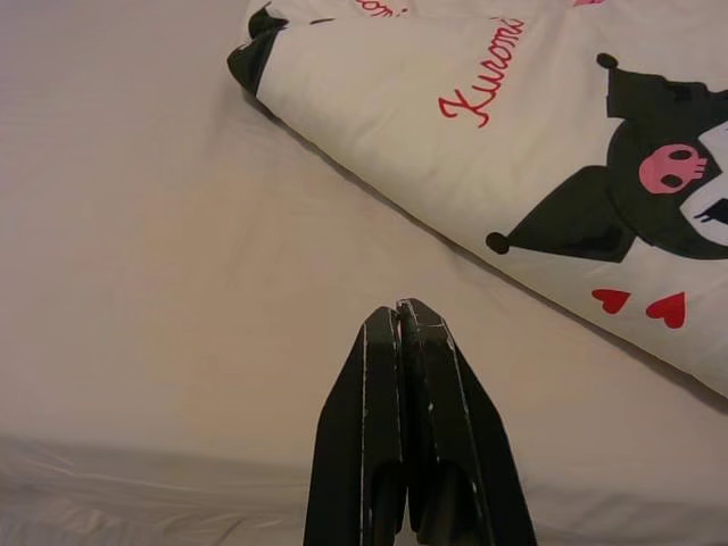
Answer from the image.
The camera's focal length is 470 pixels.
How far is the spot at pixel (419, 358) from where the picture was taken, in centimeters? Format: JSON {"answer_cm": 8.0}
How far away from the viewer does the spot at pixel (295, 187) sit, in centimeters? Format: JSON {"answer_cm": 45.4}
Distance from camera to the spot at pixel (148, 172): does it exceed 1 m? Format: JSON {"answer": false}
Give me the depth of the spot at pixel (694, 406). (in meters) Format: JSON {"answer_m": 0.324}
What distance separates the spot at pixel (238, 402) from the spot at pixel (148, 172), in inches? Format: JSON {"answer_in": 10.4}
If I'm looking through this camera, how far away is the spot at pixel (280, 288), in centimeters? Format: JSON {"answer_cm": 39.3}
